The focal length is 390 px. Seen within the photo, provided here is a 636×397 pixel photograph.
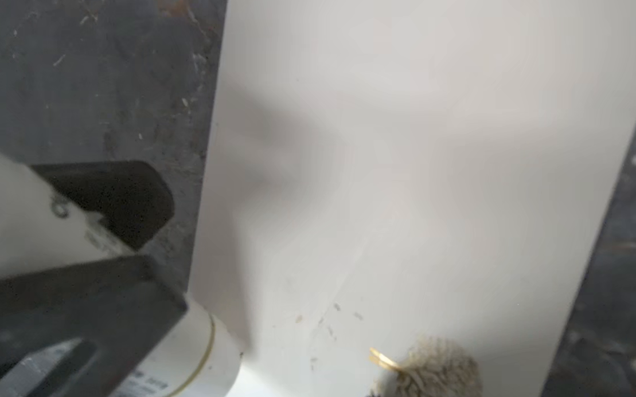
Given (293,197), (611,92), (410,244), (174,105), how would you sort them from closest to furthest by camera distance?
(611,92)
(410,244)
(293,197)
(174,105)

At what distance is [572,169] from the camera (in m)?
0.068

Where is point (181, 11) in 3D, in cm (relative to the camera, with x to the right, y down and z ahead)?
(-4.2, -5.7, 13.5)

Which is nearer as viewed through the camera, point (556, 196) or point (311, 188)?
point (556, 196)

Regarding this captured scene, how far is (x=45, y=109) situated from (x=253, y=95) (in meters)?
0.125

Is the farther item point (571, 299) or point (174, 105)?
point (174, 105)

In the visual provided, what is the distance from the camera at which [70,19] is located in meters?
0.176

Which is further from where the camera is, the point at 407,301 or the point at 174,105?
the point at 174,105

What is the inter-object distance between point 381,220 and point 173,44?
0.093 m

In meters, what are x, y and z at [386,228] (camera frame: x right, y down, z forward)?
(0.017, 0.007, 0.093)

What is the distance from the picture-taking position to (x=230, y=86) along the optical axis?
0.403 feet

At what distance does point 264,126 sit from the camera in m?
0.115

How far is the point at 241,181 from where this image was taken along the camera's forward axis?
123mm

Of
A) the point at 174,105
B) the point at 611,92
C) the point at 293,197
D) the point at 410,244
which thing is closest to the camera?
the point at 611,92

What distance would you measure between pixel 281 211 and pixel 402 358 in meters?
0.050

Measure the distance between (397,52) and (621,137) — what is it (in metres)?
0.050

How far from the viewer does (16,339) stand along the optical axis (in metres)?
0.070

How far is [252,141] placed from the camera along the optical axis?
0.390 feet

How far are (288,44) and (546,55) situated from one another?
66 millimetres

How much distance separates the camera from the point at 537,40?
0.230 ft

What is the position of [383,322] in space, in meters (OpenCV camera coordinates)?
(0.017, 0.029, 0.096)

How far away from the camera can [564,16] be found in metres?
0.067
